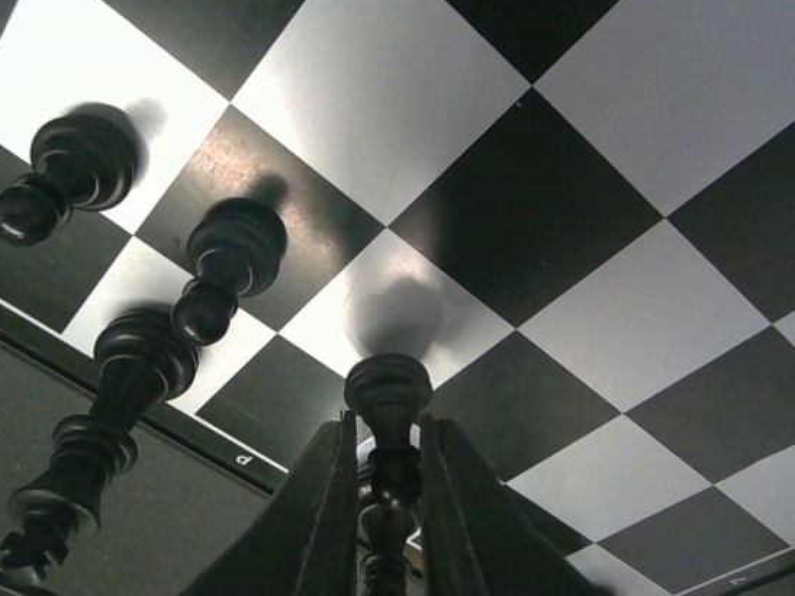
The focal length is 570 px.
**Could you work out how far sideways the hand must move to line up with the black pawn at (84,160)? Roughly is fine. Write numbers in words.**
left: two inches

